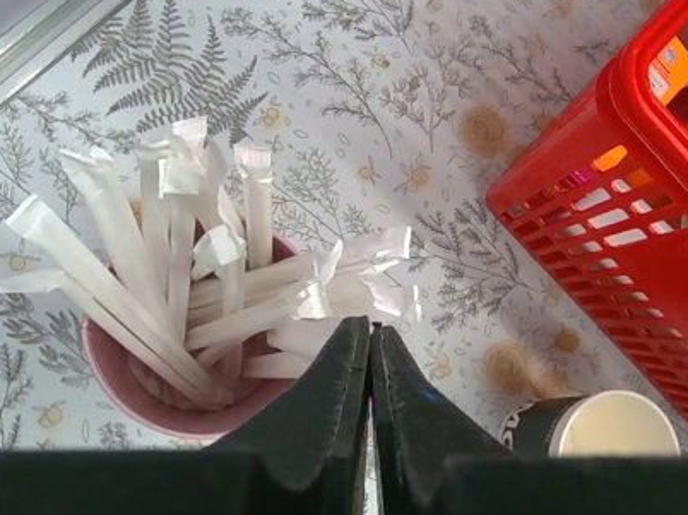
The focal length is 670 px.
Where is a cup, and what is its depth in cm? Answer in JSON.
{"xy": [608, 423], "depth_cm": 40.6}
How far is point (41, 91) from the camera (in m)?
0.445
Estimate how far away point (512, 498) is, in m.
0.032
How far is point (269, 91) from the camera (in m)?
0.485
